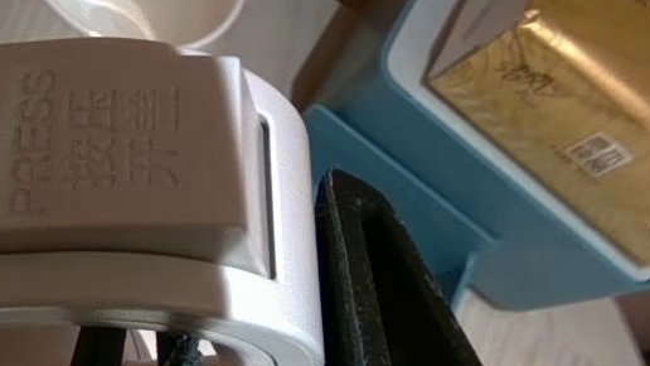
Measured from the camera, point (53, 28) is 11 inches away.
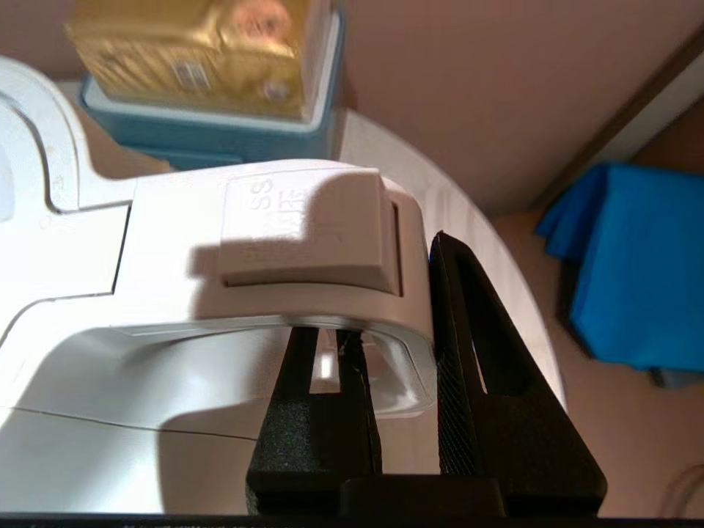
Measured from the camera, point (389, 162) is 16 inches away.
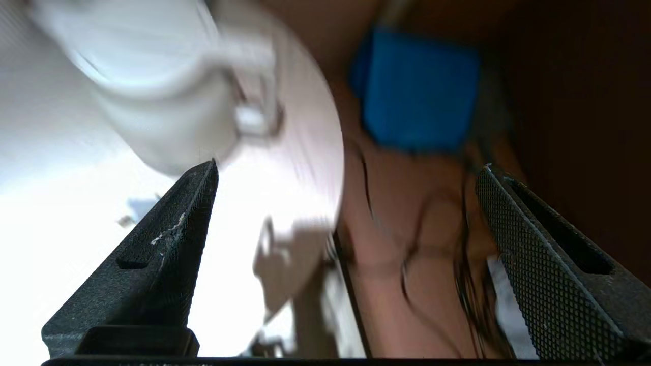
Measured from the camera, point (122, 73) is 9 inches away.
